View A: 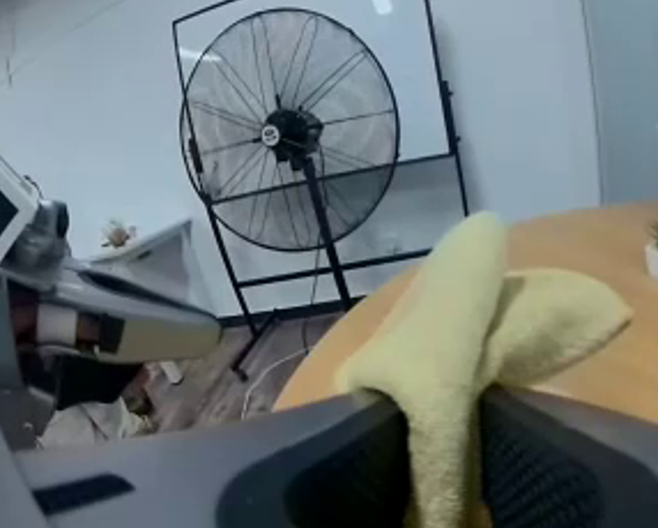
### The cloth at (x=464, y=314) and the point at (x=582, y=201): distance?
Roughly 1.76 metres.

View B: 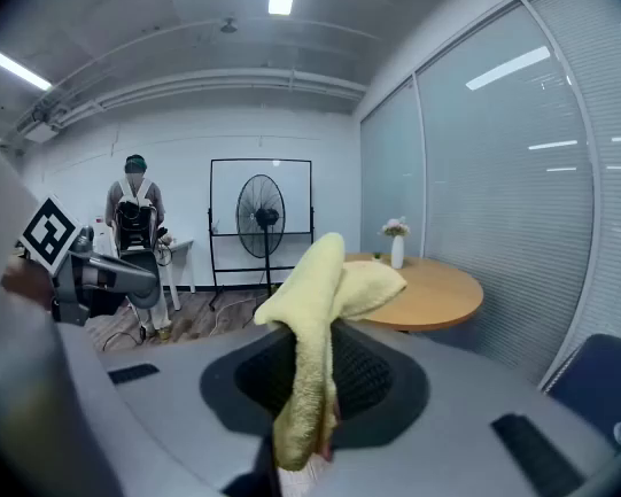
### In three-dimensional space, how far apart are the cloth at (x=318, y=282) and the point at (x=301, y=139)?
Roughly 2.60 metres.

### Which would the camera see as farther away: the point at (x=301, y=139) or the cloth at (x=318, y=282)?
The point at (x=301, y=139).

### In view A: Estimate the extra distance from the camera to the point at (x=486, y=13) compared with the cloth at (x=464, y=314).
Roughly 1.16 metres.

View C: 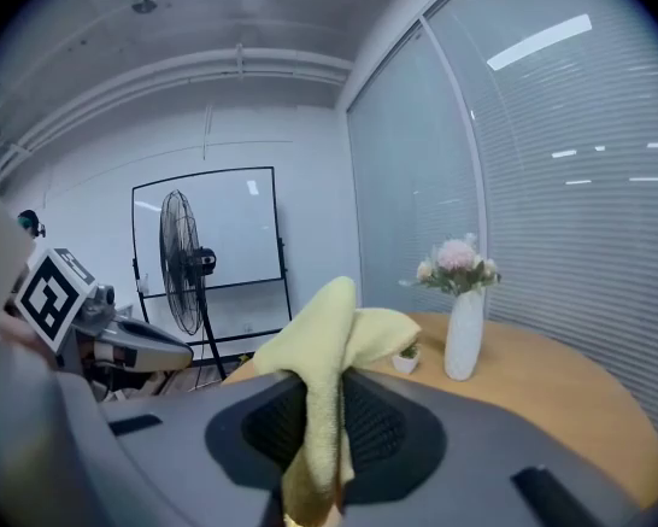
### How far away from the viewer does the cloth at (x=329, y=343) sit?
Roughly 0.10 metres.

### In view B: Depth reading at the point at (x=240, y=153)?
Roughly 2.08 metres.

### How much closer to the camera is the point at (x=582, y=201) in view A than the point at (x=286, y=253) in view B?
0.93 metres.

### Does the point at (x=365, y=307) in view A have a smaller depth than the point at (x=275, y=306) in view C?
Yes.

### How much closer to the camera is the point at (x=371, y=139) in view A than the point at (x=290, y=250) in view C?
0.54 metres.

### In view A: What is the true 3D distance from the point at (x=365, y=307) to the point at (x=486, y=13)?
Roughly 1.57 metres.

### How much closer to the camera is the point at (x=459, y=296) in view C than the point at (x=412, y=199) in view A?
1.35 metres.

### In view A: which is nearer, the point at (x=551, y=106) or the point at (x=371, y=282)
The point at (x=551, y=106).

